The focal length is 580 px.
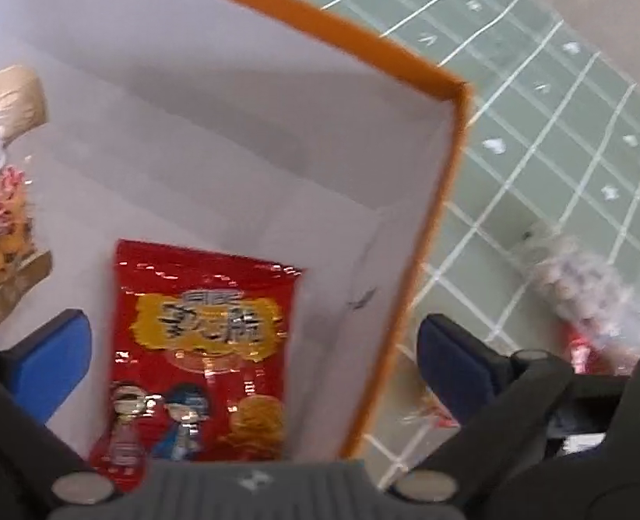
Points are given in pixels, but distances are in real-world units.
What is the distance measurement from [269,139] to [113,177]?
0.289 feet

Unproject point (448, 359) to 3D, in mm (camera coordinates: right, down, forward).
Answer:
(27, 21, 118)

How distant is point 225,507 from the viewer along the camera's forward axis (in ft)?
0.184

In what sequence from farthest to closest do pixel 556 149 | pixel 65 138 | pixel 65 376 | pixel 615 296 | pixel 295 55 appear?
1. pixel 556 149
2. pixel 615 296
3. pixel 65 138
4. pixel 295 55
5. pixel 65 376

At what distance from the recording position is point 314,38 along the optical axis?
0.817 ft

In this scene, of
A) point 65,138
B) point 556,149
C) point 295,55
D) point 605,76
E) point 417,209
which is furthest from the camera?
point 605,76

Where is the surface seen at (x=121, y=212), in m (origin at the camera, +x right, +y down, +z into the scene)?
(-0.103, -0.024, 0.293)

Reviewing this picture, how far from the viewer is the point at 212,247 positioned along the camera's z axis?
0.982ft

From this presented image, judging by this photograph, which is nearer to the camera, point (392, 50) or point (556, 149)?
point (392, 50)

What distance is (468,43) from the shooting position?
447 mm

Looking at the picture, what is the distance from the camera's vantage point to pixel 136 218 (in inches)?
11.60

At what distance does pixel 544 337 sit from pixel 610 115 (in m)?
0.248

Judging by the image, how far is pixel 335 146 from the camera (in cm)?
30.1

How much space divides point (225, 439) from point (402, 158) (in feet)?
0.525

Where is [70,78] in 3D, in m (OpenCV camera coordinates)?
(-0.151, -0.108, 0.318)

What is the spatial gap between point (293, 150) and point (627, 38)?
1.438 feet

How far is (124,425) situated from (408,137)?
184 mm

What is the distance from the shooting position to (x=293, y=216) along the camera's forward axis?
0.320m

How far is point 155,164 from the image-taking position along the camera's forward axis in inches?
12.25

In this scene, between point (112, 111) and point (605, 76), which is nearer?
point (112, 111)

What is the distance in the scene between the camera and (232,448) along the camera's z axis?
0.231m

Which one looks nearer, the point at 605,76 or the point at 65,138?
the point at 65,138

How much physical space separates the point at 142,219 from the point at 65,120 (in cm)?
8.0
